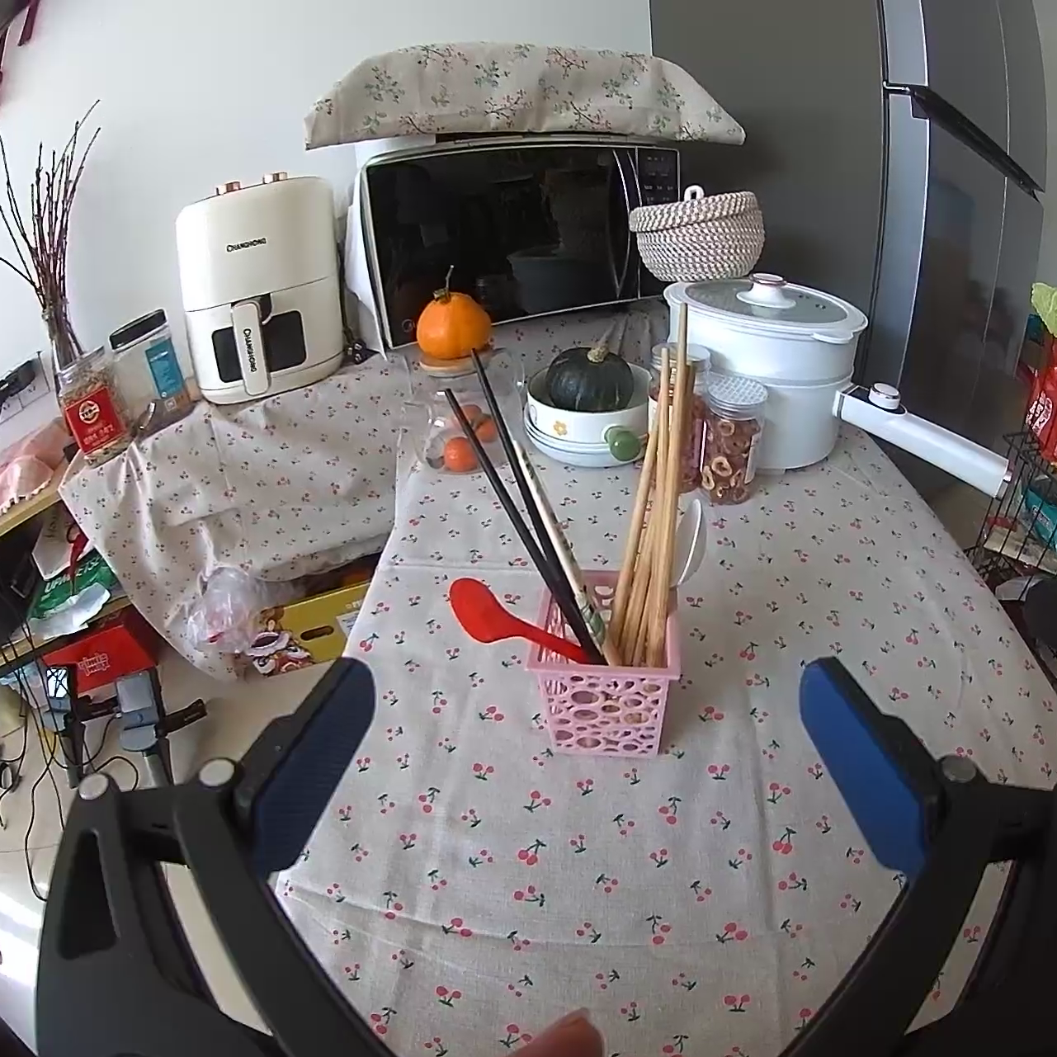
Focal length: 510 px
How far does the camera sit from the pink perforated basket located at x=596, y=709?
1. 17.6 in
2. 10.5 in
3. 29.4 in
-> 2
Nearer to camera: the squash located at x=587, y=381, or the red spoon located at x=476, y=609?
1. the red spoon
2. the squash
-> 1
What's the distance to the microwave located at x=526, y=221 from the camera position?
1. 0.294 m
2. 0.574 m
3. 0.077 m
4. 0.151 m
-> 2
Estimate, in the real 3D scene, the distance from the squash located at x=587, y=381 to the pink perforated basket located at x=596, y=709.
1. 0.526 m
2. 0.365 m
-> 2
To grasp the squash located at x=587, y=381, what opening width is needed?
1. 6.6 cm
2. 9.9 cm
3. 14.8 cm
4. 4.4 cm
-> 2
